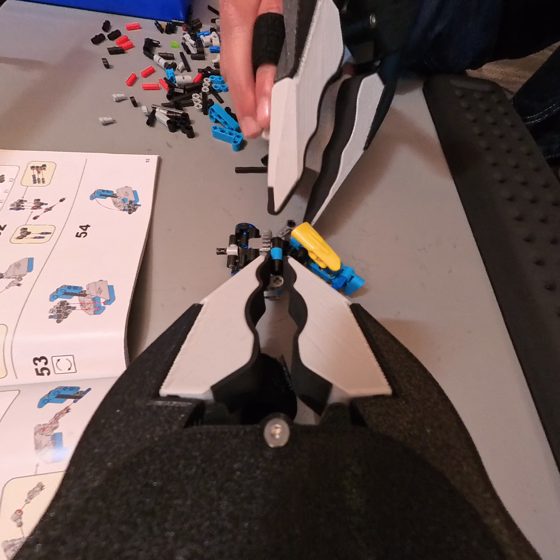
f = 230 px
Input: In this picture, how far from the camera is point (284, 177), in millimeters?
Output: roughly 133 mm
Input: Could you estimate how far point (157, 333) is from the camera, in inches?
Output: roughly 6.1 in
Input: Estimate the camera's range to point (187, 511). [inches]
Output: roughly 1.6 in
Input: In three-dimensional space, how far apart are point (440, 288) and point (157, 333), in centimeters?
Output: roughly 21.9 cm
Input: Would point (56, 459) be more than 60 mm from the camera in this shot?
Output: yes
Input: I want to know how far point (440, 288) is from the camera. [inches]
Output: roughly 7.6 in
